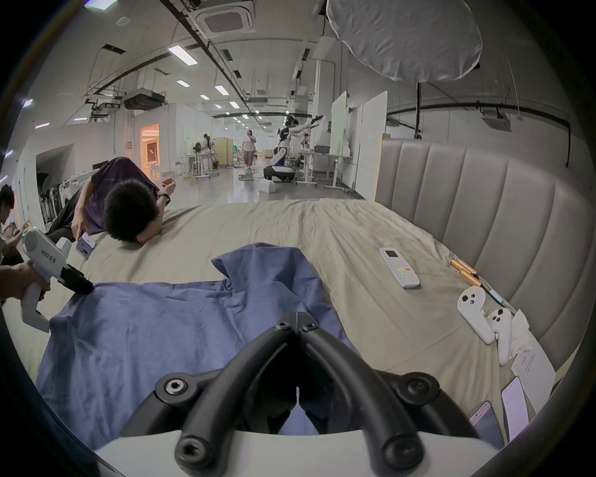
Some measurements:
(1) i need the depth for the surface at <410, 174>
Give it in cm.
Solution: around 58.9 cm
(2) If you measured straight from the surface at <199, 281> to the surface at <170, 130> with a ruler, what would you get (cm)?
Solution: around 737.1 cm
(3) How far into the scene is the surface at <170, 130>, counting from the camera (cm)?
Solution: around 452.7 cm
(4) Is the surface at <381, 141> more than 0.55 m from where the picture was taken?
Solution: yes
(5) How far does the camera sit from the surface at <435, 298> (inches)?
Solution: around 11.0 in
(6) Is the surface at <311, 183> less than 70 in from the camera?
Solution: no
